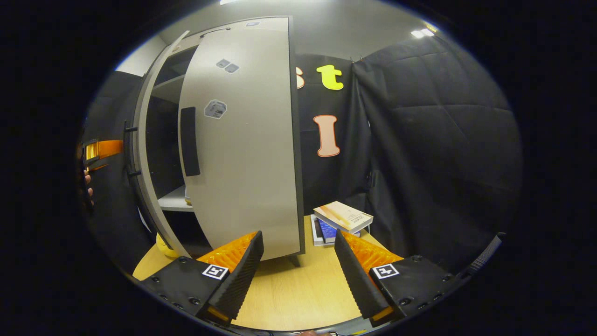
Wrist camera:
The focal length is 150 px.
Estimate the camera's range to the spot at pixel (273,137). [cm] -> 29.1 cm
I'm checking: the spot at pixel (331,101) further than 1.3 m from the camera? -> no
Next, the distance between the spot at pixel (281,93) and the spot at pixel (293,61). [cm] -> 11.0 cm
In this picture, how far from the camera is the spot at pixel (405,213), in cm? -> 68.9 cm
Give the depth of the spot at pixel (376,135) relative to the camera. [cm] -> 84.7 cm
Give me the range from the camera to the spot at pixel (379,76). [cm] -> 64.9 cm
